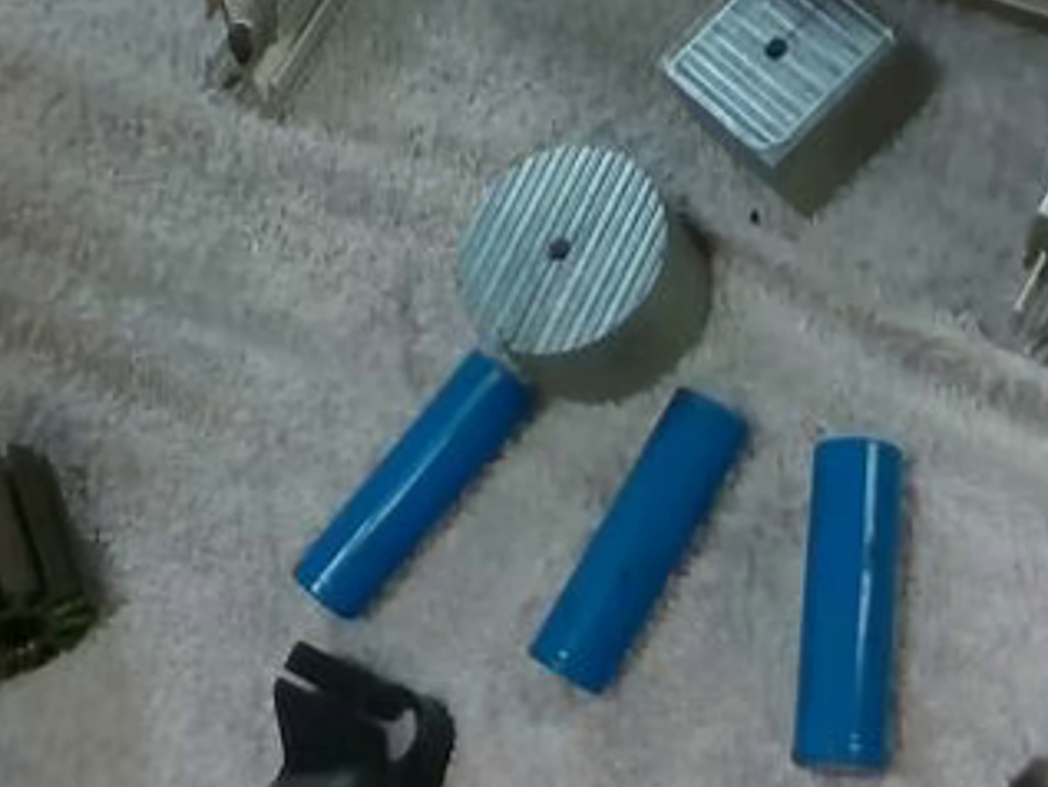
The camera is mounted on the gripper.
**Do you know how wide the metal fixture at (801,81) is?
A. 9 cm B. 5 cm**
B

